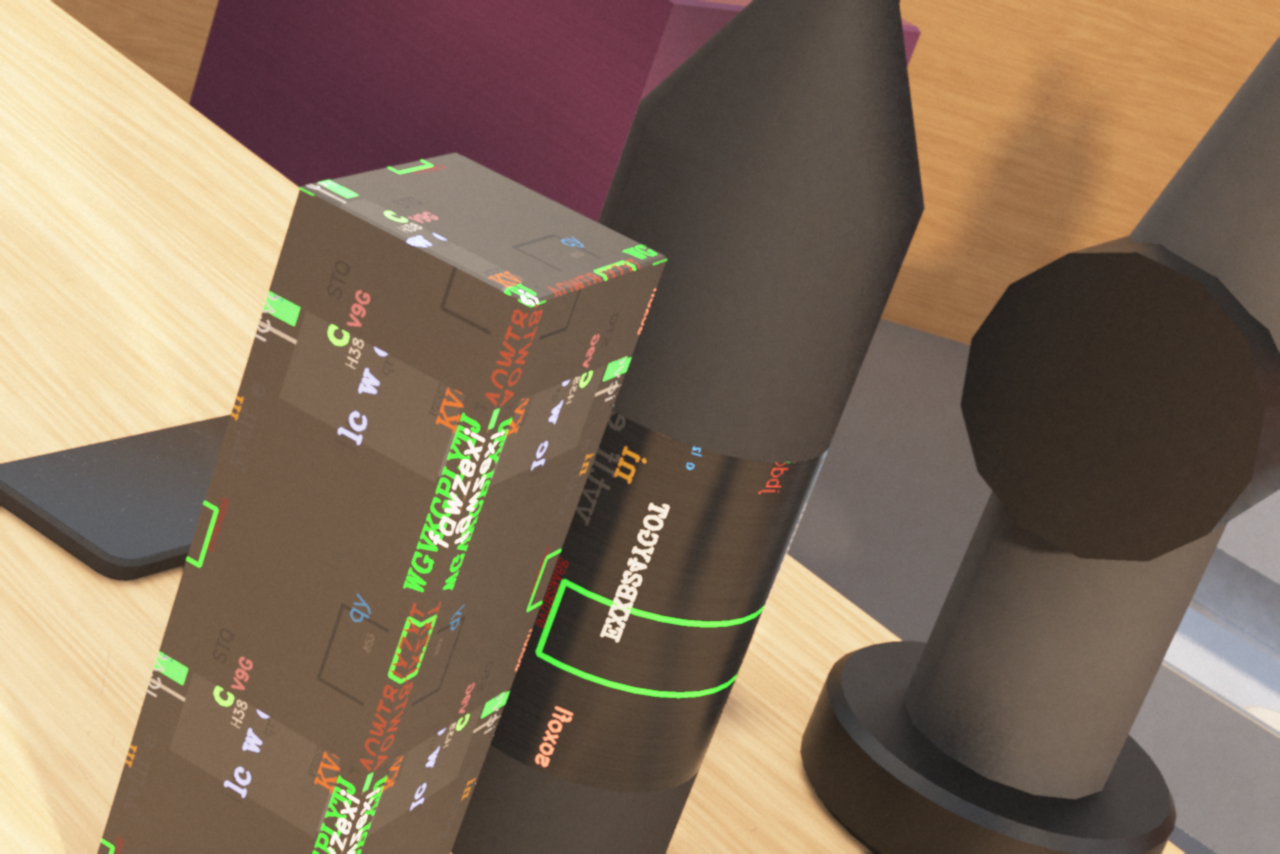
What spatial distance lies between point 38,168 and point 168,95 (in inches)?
6.87

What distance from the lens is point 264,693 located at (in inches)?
26.46

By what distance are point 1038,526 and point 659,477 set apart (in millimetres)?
161

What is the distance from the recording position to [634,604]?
0.754 meters

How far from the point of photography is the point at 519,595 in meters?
0.702

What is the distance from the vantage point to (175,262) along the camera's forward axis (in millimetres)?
1160

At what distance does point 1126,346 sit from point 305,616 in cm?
29.4

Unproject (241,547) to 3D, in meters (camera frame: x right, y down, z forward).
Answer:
(-0.103, 0.031, 0.666)

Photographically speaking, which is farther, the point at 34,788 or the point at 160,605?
the point at 160,605

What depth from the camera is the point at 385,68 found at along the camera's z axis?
243.0 cm

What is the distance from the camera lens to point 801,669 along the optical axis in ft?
3.268

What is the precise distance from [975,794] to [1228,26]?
3758mm

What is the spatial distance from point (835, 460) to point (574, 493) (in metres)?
3.191

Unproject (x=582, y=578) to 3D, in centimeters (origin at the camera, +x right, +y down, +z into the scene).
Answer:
(-1.7, 4.4, 75.5)

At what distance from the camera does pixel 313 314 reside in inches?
25.27

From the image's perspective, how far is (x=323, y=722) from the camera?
0.666 meters

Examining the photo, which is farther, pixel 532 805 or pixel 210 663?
pixel 532 805

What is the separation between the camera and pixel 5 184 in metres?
1.177

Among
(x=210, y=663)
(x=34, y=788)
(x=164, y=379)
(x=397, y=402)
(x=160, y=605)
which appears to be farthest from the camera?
(x=164, y=379)

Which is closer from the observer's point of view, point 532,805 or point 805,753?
point 532,805

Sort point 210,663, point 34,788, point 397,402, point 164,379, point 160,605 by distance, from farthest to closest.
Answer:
point 164,379 > point 160,605 > point 34,788 > point 210,663 > point 397,402

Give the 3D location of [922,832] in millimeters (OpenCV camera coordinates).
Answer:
(95, 136, 868)

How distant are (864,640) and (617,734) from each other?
0.286 metres
